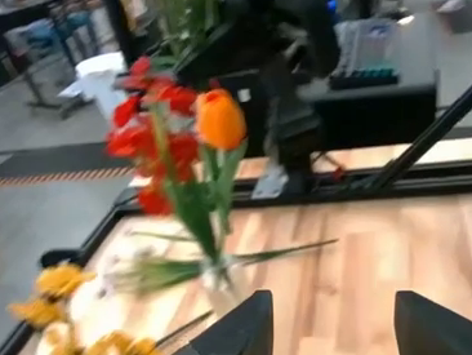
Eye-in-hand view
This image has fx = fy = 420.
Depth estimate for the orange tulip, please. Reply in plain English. 31.1cm from the camera.
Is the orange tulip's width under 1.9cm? No
